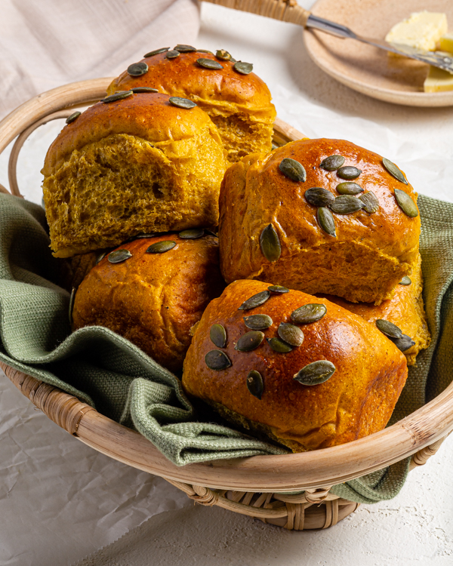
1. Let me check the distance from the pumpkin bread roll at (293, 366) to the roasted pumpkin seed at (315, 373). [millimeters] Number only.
7
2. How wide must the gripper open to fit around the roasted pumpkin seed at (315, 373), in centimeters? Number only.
0.7
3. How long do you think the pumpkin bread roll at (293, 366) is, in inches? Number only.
2.6
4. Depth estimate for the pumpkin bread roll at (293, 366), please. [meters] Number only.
0.260
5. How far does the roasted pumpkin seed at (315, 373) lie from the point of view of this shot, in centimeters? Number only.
25.9
